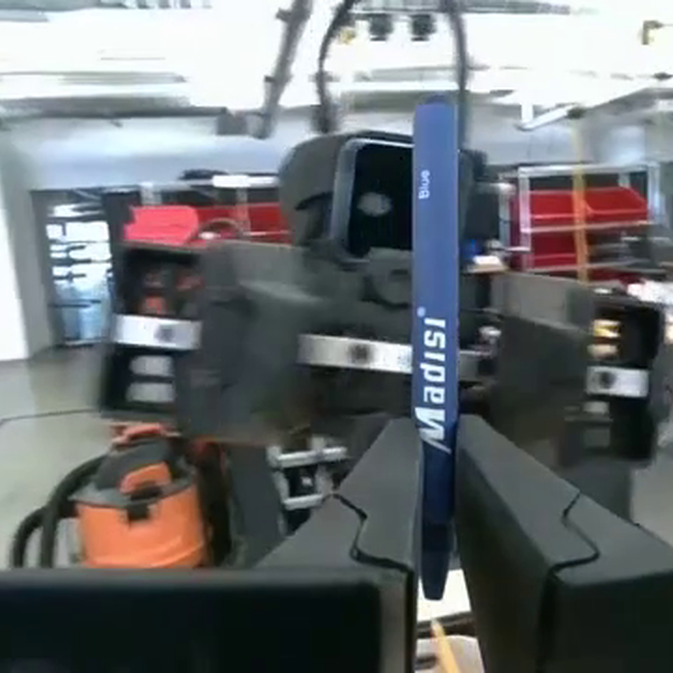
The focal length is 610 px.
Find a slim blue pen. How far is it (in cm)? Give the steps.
Position in the image: (430, 320)
Edge pixels: (436, 100), (436, 599)
Apparent size = 599 - 100 = 499 px
Real size ≈ 8.4 cm
Distance = focal length * real size / apparent size = 610 * 8.4 / 499 = 10.3 cm
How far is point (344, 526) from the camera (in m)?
0.066
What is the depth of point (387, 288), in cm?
20.3
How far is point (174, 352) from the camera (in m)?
0.185
